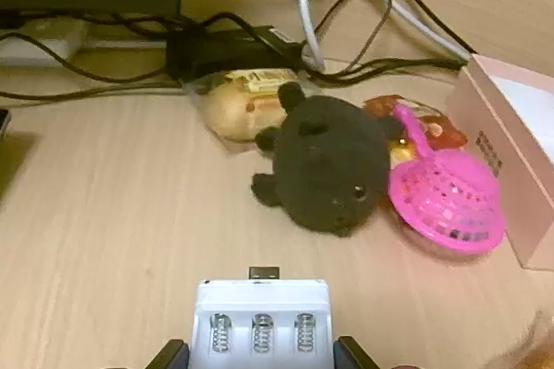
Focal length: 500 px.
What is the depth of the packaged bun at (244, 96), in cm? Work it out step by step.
Real size ≈ 5.2 cm
Edge pixels: (244, 70), (244, 144)
Apparent size = 144 - 70 = 74 px
Distance from the camera = focal length × real size / apparent size = 500 × 5.2 / 74 = 35.1 cm
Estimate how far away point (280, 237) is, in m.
0.285
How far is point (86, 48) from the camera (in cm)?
40.6
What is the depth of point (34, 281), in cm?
23.4
